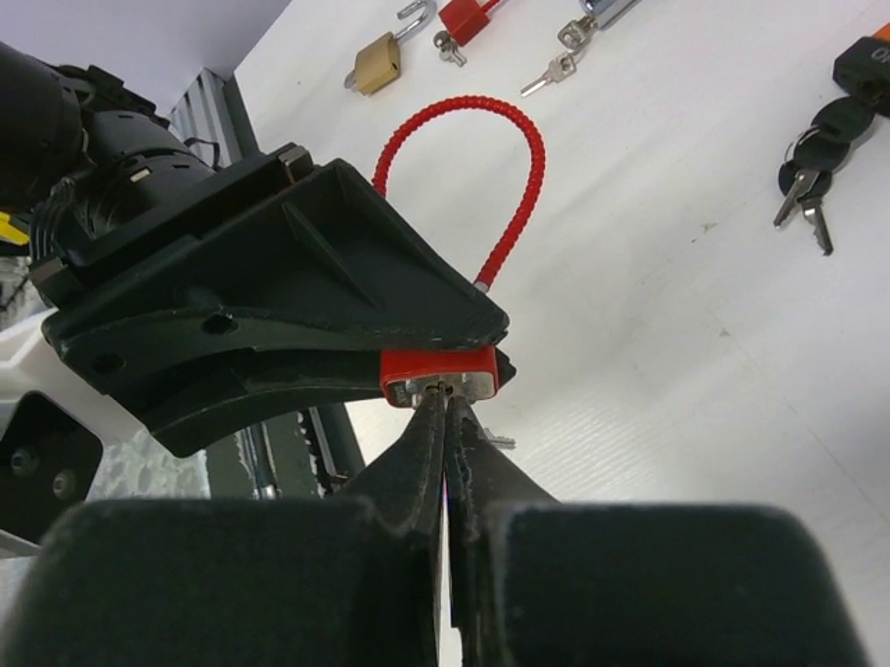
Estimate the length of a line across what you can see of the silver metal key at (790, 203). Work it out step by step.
Physical span ~ 3.1 cm
Opposite edges: (776, 227), (811, 170)
Span in the image = sqrt((811 - 776)**2 + (227 - 170)**2) = 67 px
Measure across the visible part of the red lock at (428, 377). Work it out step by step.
Physical span ~ 3.2 cm
Opposite edges: (381, 380), (496, 374)
Span in the image = sqrt((496 - 381)**2 + (380 - 374)**2) = 115 px
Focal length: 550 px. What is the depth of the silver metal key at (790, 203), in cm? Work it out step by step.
Depth = focal length * physical span / span in the image = 550 * 3.1 / 67 = 25.4 cm
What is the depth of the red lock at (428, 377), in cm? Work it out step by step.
Depth = focal length * physical span / span in the image = 550 * 3.2 / 115 = 15.3 cm
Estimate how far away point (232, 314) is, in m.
0.15
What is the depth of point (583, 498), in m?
0.29
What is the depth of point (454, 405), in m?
0.13
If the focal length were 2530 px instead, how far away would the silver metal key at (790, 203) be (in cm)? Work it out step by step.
Depth = focal length * physical span / span in the image = 2530 * 3.1 / 67 = 117.1 cm
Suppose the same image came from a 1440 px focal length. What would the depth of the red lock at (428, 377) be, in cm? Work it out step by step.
Depth = focal length * physical span / span in the image = 1440 * 3.2 / 115 = 40.1 cm
